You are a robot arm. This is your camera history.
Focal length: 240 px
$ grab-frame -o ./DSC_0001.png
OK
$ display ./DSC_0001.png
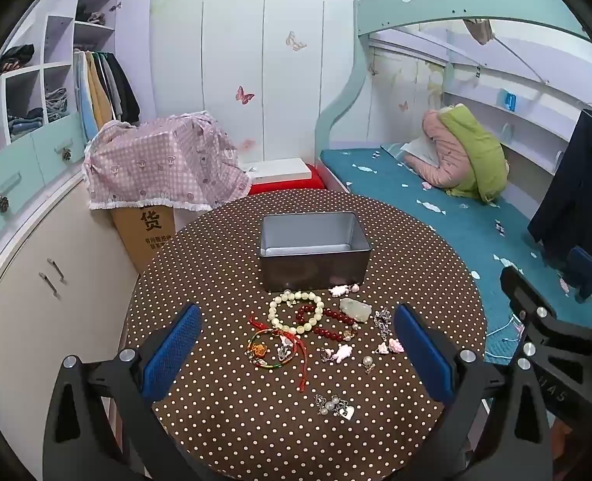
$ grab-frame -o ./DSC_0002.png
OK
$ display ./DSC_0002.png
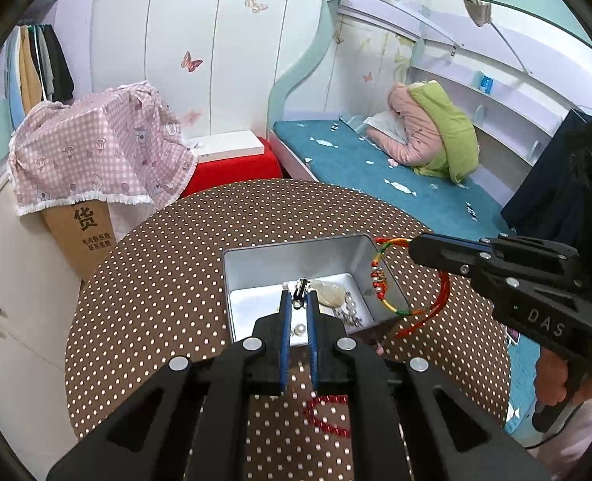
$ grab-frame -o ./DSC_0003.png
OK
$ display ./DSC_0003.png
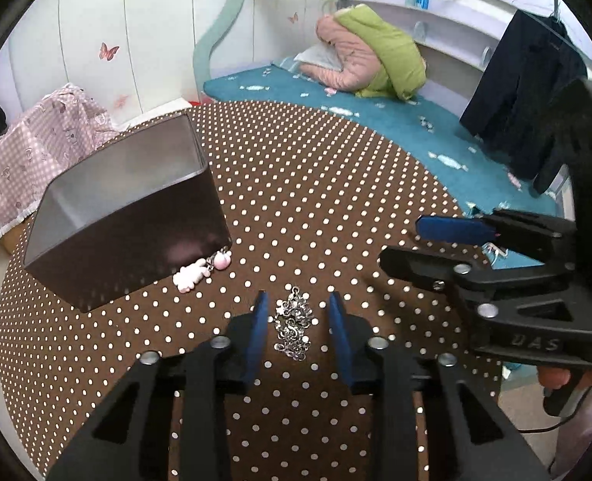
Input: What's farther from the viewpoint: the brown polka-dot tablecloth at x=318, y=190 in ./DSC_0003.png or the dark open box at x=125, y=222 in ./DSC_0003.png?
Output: brown polka-dot tablecloth
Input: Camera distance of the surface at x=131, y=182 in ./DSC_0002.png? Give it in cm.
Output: 59.0
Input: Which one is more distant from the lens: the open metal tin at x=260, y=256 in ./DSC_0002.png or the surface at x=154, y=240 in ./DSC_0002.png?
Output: surface at x=154, y=240 in ./DSC_0002.png
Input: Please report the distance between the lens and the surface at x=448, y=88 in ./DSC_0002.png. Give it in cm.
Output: 116.3
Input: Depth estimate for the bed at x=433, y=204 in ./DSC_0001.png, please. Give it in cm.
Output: 106.7
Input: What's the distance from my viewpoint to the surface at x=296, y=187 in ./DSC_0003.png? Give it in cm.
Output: 19.7
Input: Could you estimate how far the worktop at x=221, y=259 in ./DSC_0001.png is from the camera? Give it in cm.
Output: 37.6
